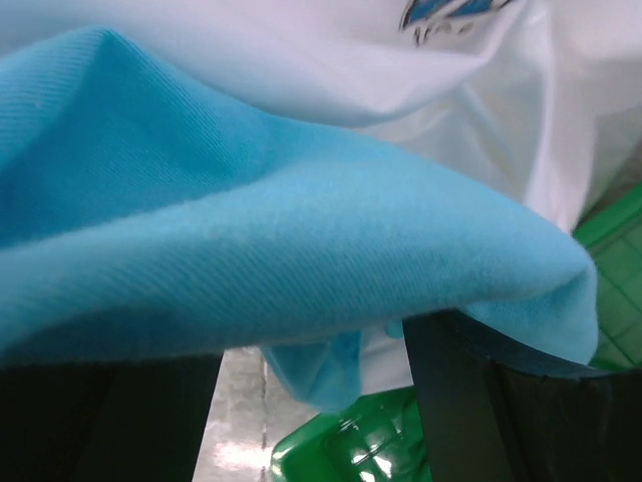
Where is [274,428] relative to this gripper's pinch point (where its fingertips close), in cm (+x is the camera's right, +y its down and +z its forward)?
(-4.1, 14.1, 18.2)

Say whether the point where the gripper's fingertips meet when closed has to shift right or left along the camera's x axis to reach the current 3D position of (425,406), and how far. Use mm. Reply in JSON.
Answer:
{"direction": "right", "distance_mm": 32}

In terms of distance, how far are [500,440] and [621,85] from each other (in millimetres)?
232

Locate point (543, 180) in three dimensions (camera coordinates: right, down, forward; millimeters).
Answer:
(105, -29, 192)

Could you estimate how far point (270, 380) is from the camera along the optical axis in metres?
0.34

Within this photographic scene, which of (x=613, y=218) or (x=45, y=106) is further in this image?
(x=613, y=218)

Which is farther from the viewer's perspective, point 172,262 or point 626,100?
point 626,100

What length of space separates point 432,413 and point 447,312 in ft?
0.09

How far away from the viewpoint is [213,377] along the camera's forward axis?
125mm

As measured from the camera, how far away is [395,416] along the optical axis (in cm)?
29.7

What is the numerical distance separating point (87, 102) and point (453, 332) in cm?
10.0

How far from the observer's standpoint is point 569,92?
7.77 inches

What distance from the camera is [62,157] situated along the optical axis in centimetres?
8.9

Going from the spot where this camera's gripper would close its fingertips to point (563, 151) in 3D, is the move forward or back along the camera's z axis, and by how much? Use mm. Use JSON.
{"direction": "forward", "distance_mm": 52}

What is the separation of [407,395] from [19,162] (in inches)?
10.98

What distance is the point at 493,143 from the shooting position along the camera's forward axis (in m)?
0.20

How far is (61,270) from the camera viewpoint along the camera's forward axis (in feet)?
0.20

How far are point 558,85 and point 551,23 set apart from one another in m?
0.03

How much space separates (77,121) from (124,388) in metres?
0.06

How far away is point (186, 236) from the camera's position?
68mm

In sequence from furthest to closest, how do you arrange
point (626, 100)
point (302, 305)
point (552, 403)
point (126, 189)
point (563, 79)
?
point (626, 100)
point (563, 79)
point (126, 189)
point (302, 305)
point (552, 403)

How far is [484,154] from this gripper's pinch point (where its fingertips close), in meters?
0.12

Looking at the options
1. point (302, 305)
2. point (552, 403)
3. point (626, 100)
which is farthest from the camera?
point (626, 100)

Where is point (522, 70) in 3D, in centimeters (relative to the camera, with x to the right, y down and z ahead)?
(9.4, -8.2, 19.0)

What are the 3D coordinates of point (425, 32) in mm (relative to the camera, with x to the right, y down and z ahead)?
(43, -92, 174)

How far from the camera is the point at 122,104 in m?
0.10

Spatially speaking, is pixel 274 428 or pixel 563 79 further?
pixel 274 428
